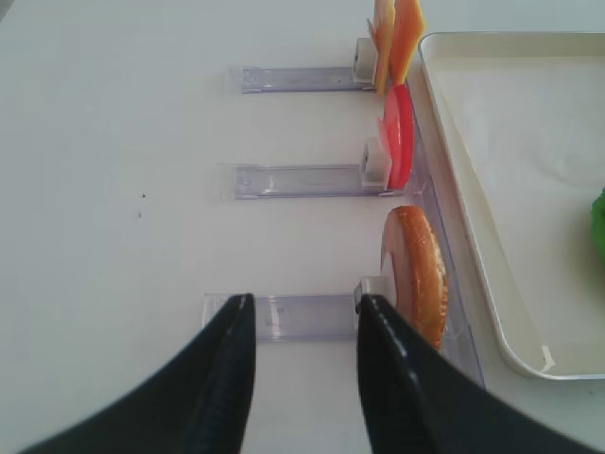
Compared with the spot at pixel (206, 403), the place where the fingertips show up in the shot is higher.
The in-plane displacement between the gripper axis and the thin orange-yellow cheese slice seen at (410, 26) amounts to 3.8 inches to the right and 2.7 inches up.
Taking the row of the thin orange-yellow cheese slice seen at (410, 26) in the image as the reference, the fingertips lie below it.
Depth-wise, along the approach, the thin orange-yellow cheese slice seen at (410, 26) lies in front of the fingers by 13.0 inches.
